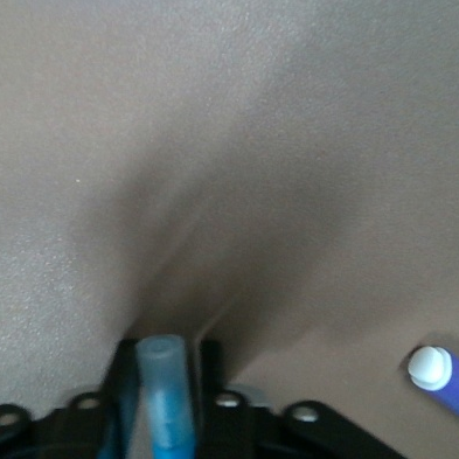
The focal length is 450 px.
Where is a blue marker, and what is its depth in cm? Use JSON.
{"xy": [161, 355], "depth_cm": 13.8}
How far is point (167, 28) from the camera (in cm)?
13.4
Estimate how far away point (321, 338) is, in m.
0.153
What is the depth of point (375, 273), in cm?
14.8
